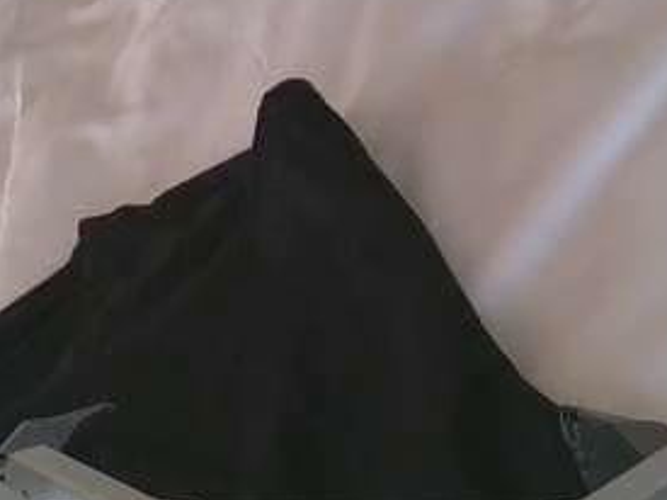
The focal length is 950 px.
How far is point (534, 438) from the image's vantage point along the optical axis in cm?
25.3

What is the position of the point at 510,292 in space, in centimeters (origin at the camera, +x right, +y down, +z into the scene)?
(5.4, 1.3, 29.4)

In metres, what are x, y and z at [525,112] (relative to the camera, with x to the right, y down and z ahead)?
(0.070, -0.050, 0.347)

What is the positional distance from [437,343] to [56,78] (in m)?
0.445

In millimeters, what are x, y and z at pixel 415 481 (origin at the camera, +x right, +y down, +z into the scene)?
(23, 64, 267)

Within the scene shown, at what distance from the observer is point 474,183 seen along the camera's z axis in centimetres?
33.6

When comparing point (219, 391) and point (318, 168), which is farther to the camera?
point (318, 168)

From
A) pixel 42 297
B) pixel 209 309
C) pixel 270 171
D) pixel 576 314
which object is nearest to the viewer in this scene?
pixel 576 314

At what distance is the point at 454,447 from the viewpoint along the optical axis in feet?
0.875

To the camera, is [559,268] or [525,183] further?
[525,183]

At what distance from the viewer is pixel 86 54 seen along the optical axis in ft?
2.136

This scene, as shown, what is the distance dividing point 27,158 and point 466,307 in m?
0.364

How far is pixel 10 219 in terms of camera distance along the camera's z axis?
52.6 cm

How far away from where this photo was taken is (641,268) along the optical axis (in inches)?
10.84

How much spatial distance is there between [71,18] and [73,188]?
0.268 metres

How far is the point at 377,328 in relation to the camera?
0.310 meters

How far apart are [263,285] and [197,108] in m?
0.172

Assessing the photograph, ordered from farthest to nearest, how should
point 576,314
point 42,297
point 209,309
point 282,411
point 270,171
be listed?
point 42,297
point 270,171
point 209,309
point 282,411
point 576,314

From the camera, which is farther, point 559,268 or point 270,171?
point 270,171

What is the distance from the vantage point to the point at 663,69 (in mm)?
321

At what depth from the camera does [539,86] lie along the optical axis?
0.355 meters

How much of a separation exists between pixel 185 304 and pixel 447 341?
124 mm

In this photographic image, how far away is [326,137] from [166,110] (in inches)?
6.47
